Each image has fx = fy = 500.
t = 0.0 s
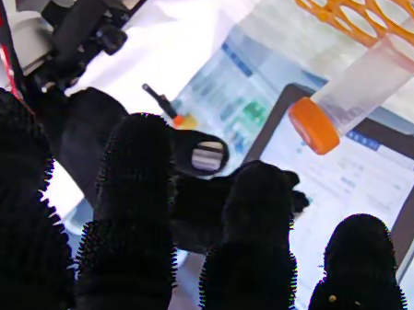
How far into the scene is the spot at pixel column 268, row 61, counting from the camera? 1131 mm
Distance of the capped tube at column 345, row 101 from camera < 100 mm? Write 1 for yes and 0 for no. 0
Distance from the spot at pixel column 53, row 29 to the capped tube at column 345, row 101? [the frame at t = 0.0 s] 180 mm
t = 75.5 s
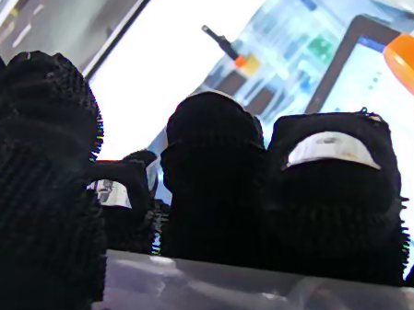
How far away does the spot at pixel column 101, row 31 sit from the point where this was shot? 1594 mm
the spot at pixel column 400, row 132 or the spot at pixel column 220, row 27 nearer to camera the spot at pixel column 400, row 132
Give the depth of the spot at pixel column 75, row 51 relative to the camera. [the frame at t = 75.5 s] 1685 mm
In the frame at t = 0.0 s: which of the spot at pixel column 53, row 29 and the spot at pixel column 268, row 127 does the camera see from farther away the spot at pixel column 268, row 127
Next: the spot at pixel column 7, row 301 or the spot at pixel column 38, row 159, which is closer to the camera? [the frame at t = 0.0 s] the spot at pixel column 7, row 301
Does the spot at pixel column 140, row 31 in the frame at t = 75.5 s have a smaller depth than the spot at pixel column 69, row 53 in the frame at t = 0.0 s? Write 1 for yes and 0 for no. 0
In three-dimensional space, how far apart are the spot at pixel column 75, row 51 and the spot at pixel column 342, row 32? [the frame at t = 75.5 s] 999 mm
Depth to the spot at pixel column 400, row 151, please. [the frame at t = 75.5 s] 770 mm
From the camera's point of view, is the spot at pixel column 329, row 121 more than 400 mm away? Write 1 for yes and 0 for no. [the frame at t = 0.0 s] 0
